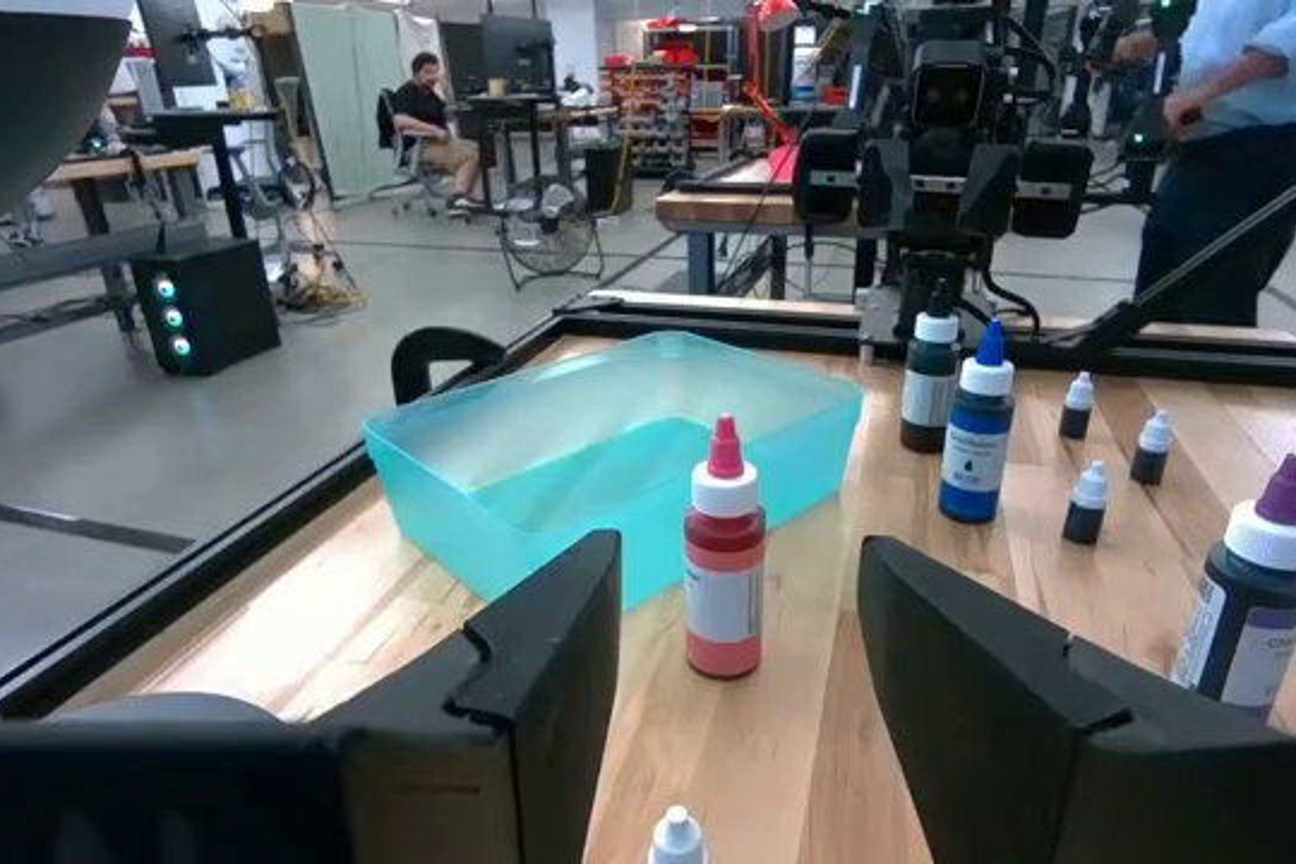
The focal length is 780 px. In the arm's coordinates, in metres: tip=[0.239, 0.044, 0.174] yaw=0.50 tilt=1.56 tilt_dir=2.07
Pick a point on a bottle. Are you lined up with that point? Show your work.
Bottle: pixel (1258, 586)
Where the gripper would land if lowered straight down: below the image
Offset right in the image ≈ 0.176 m
Offset up in the image ≈ 0.125 m
Image right, in the arm's axes = (cos(yaw), sin(yaw)) = (cos(0.50), sin(0.50)) = (0.878, 0.479)
Image up, in the arm's axes = (-sin(yaw), cos(yaw)) = (-0.479, 0.878)
Move = offset right × image right + offset up × image up = 0.176 × (0.878, 0.479) + 0.125 × (-0.479, 0.878) = (0.095, 0.194) m
Target = tip + move = (0.239, 0.044) + (0.095, 0.194) = (0.334, 0.238) m
Distance to move = √(0.095² + 0.194²) = 0.216 m
Lined up (within 0.02 m)? 0.216 ≥ 0.02, so no
